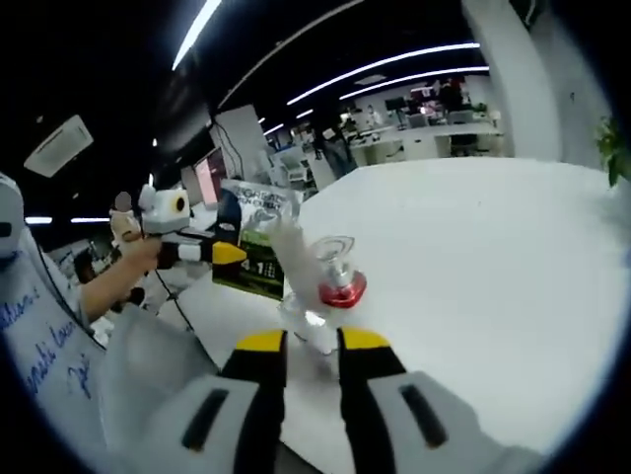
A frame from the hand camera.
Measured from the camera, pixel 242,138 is 13 ft away.
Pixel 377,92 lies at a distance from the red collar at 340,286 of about 17 ft.
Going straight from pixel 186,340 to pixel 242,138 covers 15 ft.
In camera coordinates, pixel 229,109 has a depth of 12 ft.
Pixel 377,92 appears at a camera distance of 13 ft.
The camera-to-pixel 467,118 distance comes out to 7 ft.
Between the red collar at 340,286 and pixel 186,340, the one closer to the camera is the red collar at 340,286.
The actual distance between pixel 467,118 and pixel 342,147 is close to 7 ft.
